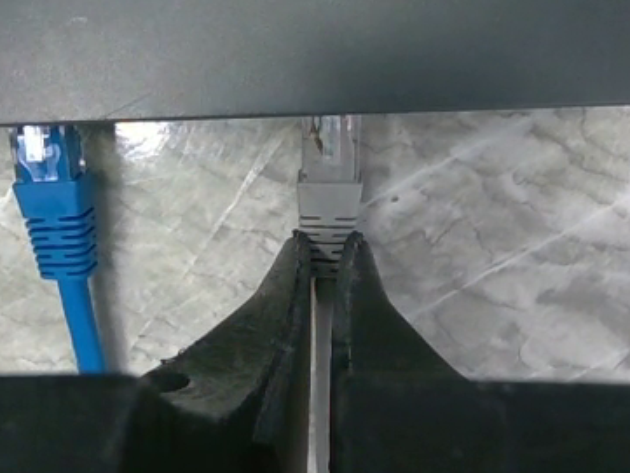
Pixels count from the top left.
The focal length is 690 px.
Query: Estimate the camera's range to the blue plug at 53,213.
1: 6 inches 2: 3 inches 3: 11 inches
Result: 1
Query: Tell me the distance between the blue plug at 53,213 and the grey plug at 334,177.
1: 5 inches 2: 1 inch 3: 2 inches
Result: 3
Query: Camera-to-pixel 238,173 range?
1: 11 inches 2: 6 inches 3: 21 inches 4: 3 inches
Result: 2
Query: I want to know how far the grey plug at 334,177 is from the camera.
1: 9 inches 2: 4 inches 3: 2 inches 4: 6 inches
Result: 4
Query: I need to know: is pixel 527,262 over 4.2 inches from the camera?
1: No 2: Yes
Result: 2
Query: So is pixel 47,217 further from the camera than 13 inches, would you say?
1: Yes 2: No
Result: 2
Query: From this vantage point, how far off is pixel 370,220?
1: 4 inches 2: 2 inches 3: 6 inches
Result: 3
